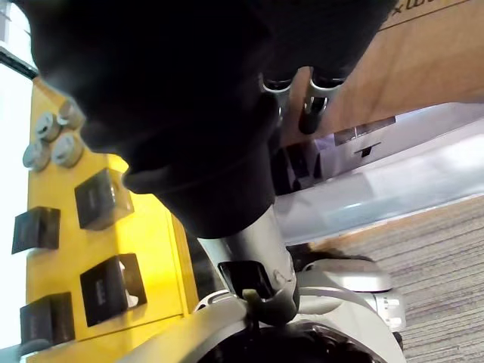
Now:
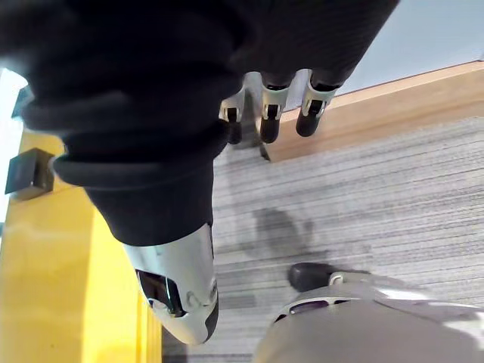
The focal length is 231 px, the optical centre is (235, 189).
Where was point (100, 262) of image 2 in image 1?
out of view
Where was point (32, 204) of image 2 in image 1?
[64, 347]
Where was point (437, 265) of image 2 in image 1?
out of view
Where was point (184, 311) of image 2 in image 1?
on the gripper
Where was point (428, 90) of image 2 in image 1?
out of view
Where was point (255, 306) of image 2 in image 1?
out of view
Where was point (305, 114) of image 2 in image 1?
on the gripper
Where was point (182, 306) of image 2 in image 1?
on the gripper
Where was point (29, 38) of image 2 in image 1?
on the gripper
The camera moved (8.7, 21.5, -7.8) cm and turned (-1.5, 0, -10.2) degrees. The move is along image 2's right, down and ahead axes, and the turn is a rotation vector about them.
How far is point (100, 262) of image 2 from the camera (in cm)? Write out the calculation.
Same point in image 1: out of view, so can't triangulate
Estimated depth ≈ 46.8 cm
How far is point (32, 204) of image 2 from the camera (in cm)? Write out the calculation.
Same point in image 1: (64, 347)
Lens distortion: small
With the camera's turn undone = (64, 347) rotated by (1.5, 0, 10.2) degrees = (42, 306)
Shift in y = 306 − 204 = 102 px
Pixels from centre = 306 − 189 = 117 px
Depth = (focal length × move down − pixels from centre × move ahead) ÷ shift = (231 × 21.5 − 117 × (-7.8)) ÷ 102 = (4966.5 − (-912.6)) ÷ 102 = 5879.1 ÷ 102 = 57.6 cm
